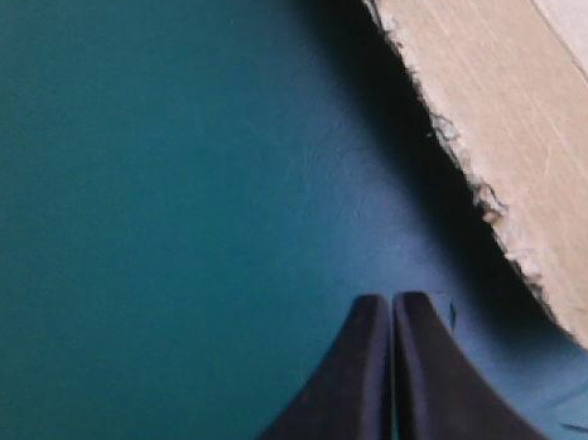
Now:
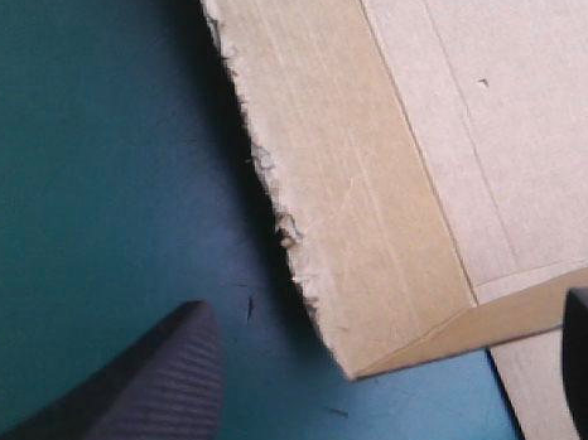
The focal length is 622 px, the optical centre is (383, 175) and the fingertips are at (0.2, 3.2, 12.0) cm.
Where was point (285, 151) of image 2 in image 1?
[469, 119]
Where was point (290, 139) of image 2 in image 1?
[472, 106]
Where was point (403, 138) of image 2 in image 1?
out of view
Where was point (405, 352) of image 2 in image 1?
out of view
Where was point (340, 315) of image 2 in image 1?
[572, 294]
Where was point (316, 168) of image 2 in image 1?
[506, 134]
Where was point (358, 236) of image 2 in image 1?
[571, 206]
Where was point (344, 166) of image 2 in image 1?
[537, 131]
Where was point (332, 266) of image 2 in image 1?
[549, 239]
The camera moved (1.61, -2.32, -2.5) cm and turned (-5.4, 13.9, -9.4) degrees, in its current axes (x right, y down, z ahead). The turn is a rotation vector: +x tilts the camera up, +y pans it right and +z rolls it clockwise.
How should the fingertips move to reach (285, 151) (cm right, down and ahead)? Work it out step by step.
Same point in image 1: (469, 119)
Lens distortion: small
Without the rotation = (469, 119) rotated by (5.4, -13.9, 9.4) degrees = (331, 62)
Parallax in y = 62 − 151 = -89 px
Pixels from centre = 62 − 175 = -113 px
Depth = (focal length × move down − pixels from centre × move ahead) ÷ parallax = (622 × (-2.32) − (-113) × (-2.5)) ÷ (-89) = (-1443.04 − 282.5) ÷ (-89) = -1725.54 ÷ (-89) = 19.4 cm
Right of the camera = (x − centre x) × depth ÷ focal length = (285 − 383) × 19.4 ÷ 622 = -3.1 cm
Down from the camera = (y − centre y) × depth ÷ focal length = (151 − 175) × 19.4 ÷ 622 = -0.7 cm
Offset = (right, down, depth) − fingertips = (-3.1, -0.7, 19.4) − (0.2, 3.2, 12.0) = (-3.3, -3.9, 7.4) cm
Between the fingers? no
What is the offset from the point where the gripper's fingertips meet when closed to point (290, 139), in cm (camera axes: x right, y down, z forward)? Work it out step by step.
Same point in image 1: (472, 106)
Lens distortion: small
Without the rotation = (472, 106) rotated by (5.4, -13.9, 9.4) degrees = (336, 50)
Parallax in y = 50 − 139 = -89 px
Pixels from centre = 50 − 175 = -125 px
Depth = (focal length × move down − pixels from centre × move ahead) ÷ parallax = (622 × (-2.32) − (-125) × (-2.5)) ÷ (-89) = (-1443.04 − 312.5) ÷ (-89) = -1755.54 ÷ (-89) = 19.7 cm
Right of the camera = (x − centre x) × depth ÷ focal length = (290 − 383) × 19.7 ÷ 622 = -2.9 cm
Down from the camera = (y − centre y) × depth ÷ focal length = (139 − 175) × 19.7 ÷ 622 = -1.1 cm
Offset = (right, down, depth) − fingertips = (-2.9, -1.1, 19.7) − (0.2, 3.2, 12.0) = (-3.1, -4.3, 7.7) cm
Between the fingers? no
